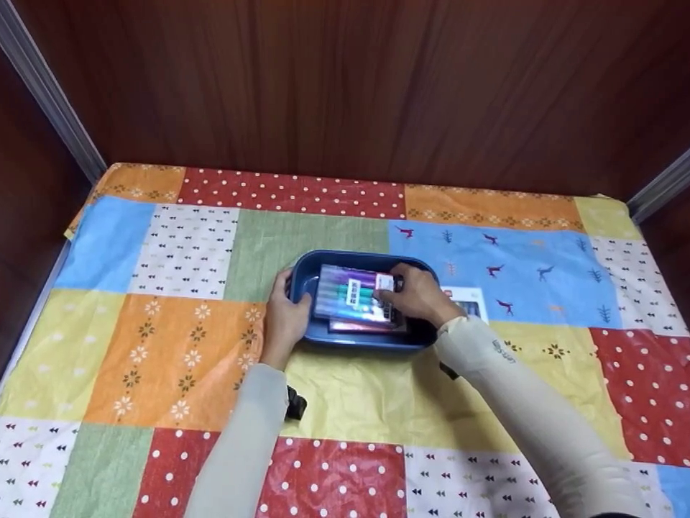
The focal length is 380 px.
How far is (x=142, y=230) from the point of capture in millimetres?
700

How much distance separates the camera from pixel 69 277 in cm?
62.9

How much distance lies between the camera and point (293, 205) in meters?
0.78

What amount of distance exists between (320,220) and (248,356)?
308 mm

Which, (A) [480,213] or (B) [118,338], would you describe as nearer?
(B) [118,338]

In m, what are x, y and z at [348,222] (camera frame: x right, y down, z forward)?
(0.005, -0.074, 0.773)

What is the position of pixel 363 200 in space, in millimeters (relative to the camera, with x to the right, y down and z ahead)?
(37, -123, 808)

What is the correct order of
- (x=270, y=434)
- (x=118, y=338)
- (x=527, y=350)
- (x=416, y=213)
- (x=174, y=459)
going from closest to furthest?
1. (x=270, y=434)
2. (x=174, y=459)
3. (x=118, y=338)
4. (x=527, y=350)
5. (x=416, y=213)

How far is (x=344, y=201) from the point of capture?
801mm

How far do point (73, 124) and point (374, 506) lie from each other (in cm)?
83.1

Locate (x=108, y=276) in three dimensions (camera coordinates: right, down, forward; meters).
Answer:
(-0.424, 0.032, 0.640)

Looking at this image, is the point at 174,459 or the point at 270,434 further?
the point at 174,459

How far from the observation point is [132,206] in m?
0.72

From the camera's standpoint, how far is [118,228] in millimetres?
694

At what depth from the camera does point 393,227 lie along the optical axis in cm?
77.9

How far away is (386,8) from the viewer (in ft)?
1.77

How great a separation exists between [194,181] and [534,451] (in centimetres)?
73.4

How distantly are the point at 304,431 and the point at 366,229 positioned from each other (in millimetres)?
393

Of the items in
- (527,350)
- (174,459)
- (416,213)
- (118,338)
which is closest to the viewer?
(174,459)

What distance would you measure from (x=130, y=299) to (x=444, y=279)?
56.7 centimetres

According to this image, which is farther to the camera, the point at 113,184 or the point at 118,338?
the point at 113,184

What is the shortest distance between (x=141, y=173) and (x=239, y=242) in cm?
27.9

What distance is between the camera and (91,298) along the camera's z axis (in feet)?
2.03
